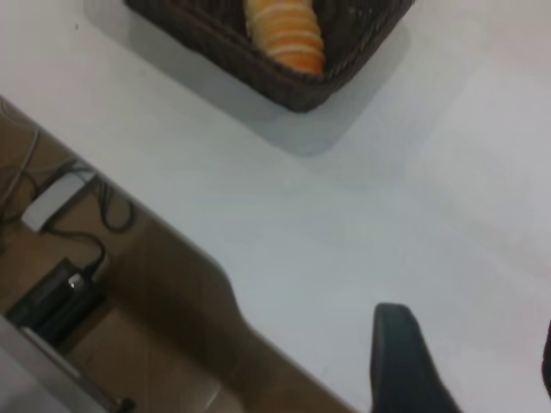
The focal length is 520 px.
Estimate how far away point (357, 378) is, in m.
0.40
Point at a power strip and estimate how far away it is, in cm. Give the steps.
Pixel: (57, 202)
Opposite edges: (49, 187), (66, 207)
Apparent size = √((66 − 49)² + (207 − 187)²) = 26 px
Actual size ≈ 7.1 cm
Distance from the camera = focal length × actual size ÷ apparent size = 520 × 7.1 ÷ 26 = 142.0 cm
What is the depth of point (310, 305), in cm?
42.4
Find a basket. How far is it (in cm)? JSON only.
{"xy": [293, 82], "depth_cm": 40.0}
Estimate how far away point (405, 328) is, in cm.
10.9
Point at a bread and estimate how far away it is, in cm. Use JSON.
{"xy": [288, 34], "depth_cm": 45.7}
